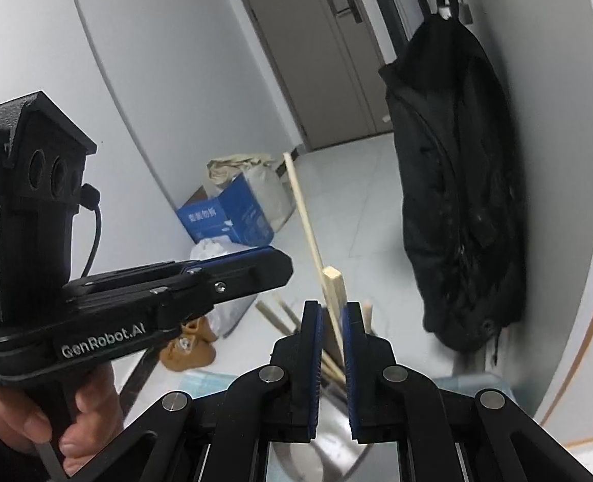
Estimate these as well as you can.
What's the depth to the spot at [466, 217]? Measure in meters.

0.276 meters

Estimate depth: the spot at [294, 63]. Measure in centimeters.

214.1 centimeters

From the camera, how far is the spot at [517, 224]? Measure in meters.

0.288 meters

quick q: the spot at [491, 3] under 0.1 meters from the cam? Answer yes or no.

No

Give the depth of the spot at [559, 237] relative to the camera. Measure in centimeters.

17.3 centimeters

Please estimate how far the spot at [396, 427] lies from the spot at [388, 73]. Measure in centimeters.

34.7 centimeters

